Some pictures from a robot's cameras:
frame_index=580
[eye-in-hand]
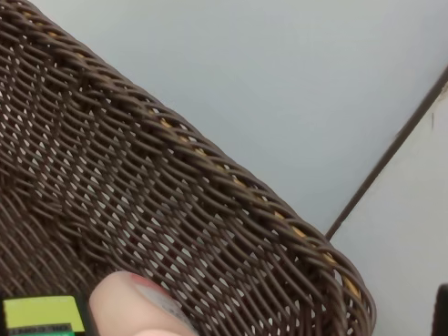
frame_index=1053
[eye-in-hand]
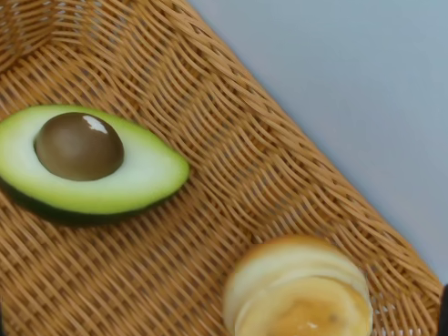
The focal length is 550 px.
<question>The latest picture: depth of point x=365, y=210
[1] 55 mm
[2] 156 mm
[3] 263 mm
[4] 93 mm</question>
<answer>3</answer>
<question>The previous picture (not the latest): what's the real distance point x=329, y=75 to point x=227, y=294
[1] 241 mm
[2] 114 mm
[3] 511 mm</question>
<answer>2</answer>
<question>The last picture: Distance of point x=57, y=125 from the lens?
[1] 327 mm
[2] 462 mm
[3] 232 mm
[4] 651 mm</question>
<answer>3</answer>
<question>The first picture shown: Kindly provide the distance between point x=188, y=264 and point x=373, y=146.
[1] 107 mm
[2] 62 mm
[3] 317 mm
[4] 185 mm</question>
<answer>1</answer>
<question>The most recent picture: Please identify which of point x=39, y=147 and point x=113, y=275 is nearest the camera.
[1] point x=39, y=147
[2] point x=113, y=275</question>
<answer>1</answer>
